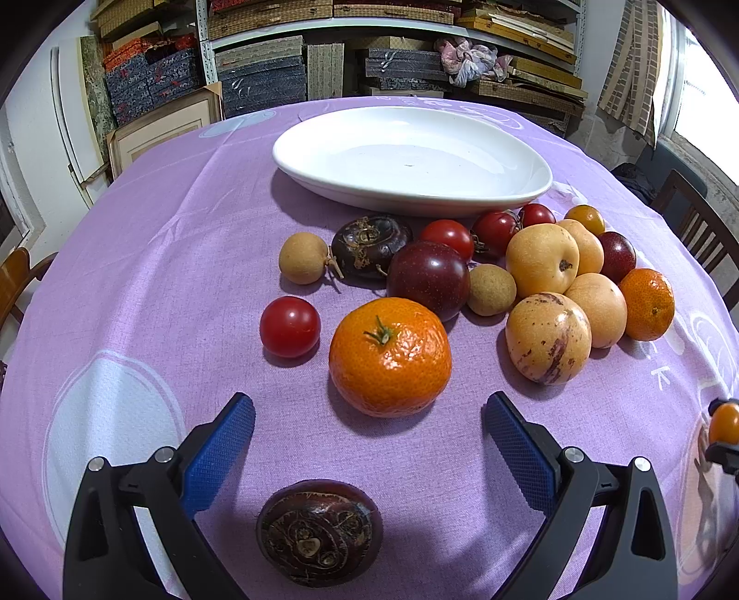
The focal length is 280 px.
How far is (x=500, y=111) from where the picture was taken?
0.533 meters

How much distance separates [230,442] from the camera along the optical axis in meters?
0.086

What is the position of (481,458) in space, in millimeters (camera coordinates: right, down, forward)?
(45, 60, 101)

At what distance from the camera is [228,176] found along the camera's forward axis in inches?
10.06

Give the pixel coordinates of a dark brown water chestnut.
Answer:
(319,531)

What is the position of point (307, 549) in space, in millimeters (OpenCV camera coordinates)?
(-20, 72, 63)

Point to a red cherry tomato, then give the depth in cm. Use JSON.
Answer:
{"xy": [289, 326], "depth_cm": 11.3}

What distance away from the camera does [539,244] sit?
122 mm

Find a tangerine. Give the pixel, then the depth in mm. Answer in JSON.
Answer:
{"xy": [390, 355], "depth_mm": 88}

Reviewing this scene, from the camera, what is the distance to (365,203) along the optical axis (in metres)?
0.168

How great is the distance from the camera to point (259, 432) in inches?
4.23

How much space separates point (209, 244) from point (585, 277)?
0.250 meters

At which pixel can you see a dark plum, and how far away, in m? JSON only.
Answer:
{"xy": [429, 279], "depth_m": 0.117}

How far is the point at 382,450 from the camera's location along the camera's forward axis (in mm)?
105

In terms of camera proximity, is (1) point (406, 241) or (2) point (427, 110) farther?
(2) point (427, 110)

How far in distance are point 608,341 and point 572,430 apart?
5.4cm

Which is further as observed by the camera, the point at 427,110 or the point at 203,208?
the point at 427,110

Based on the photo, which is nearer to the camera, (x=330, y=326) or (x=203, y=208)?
(x=330, y=326)

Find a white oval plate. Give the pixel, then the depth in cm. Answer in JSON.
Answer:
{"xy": [323, 178], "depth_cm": 15.9}

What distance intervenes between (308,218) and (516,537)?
226 millimetres

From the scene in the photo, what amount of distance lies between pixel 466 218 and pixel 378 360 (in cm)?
12.7

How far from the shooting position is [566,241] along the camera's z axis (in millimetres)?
121
